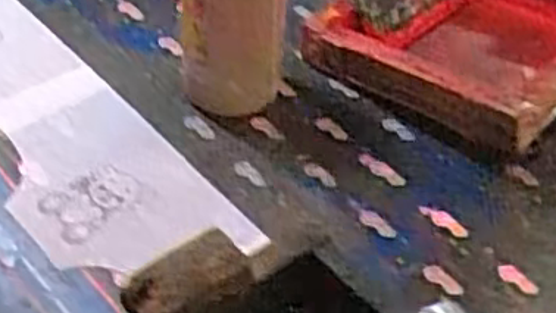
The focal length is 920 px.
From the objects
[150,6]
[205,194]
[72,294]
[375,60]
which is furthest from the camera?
[150,6]

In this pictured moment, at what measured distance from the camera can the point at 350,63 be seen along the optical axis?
0.888 m

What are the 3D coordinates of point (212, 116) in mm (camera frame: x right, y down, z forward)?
(-61, -37, 854)

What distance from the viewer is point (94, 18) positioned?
3.080 ft

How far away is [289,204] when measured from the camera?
2.567 feet

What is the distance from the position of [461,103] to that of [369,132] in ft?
0.371

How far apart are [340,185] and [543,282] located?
0.190m

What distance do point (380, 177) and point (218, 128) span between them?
0.155 meters

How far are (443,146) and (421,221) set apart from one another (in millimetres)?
105

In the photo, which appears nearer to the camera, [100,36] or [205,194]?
[205,194]

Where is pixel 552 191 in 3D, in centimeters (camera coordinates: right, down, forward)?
(25.0, 3.2, 83.5)

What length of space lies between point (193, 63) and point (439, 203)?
258 mm

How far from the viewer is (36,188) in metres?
0.781

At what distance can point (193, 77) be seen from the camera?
2.814ft

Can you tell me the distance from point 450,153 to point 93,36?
37.0 centimetres

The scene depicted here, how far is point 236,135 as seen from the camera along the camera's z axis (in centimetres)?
85.1

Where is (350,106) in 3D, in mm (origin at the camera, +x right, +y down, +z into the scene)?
(72, -49, 907)

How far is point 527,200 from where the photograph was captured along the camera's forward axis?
2.724 ft

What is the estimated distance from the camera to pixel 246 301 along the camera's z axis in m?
0.672

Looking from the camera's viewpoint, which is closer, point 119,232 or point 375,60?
point 119,232

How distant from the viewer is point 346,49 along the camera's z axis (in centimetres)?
88.2

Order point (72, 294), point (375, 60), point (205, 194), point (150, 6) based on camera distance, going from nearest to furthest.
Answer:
point (72, 294) → point (205, 194) → point (375, 60) → point (150, 6)
